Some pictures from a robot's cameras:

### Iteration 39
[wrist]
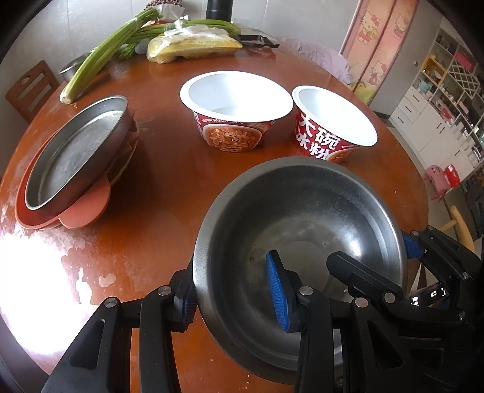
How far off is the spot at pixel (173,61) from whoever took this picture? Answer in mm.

305


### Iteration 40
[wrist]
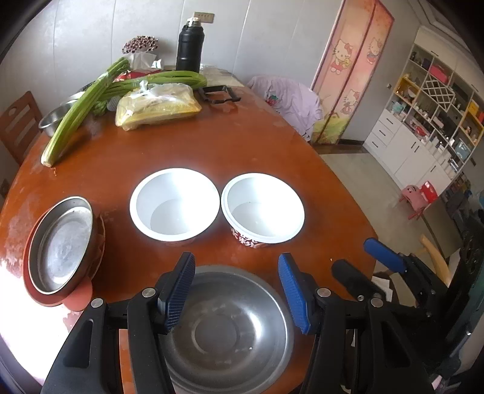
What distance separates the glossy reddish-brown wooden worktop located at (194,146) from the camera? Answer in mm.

365

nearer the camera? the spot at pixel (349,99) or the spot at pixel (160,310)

spot at pixel (160,310)

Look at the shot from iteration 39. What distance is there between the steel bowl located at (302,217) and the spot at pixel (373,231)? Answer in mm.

62

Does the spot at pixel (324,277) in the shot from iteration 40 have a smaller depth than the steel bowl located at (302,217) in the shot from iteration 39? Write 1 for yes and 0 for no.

0

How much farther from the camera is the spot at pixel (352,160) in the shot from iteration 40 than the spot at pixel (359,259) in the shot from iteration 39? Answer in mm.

1987

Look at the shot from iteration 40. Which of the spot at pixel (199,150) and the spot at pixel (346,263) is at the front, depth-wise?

spot at pixel (346,263)

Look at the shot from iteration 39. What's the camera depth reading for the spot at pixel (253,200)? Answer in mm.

124

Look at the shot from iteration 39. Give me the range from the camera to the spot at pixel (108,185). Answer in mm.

107

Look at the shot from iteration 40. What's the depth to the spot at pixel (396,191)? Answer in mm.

2023

